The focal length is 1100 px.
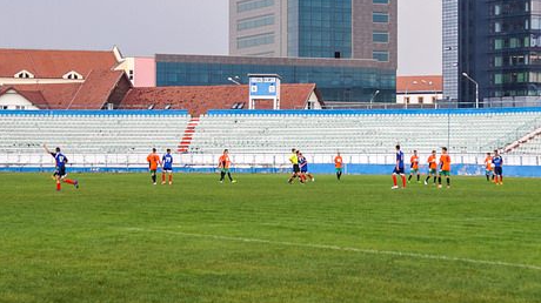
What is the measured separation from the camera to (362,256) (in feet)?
55.5

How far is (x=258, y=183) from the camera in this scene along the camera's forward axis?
2038 inches

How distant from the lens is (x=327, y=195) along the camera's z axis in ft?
128

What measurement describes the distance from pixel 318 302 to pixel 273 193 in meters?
28.8

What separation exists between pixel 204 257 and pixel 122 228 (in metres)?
6.29

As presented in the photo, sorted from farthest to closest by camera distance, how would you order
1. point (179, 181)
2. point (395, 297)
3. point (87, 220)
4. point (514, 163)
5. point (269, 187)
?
point (514, 163)
point (179, 181)
point (269, 187)
point (87, 220)
point (395, 297)

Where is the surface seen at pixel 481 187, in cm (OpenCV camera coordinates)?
(923, 157, 4803)

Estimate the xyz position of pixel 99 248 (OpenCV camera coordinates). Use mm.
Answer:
(-2827, 1602, 18235)

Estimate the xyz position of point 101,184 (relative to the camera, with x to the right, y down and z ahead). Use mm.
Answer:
(-7718, 1530, 50380)

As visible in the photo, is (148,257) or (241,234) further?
(241,234)

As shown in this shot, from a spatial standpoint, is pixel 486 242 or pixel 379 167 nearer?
pixel 486 242

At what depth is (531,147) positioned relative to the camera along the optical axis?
247 feet

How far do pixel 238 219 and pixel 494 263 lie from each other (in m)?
10.8

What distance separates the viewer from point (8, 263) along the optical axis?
15.8m

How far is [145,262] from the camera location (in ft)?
52.6

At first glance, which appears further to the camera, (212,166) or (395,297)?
(212,166)

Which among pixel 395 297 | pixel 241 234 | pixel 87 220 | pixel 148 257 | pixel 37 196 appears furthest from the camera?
pixel 37 196

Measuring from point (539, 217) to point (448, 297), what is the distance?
579 inches

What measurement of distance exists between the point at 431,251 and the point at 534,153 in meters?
57.9

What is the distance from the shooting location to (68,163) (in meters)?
76.9

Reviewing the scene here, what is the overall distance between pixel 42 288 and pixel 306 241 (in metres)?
7.34

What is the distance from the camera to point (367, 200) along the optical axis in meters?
35.8

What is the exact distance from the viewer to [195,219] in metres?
25.8
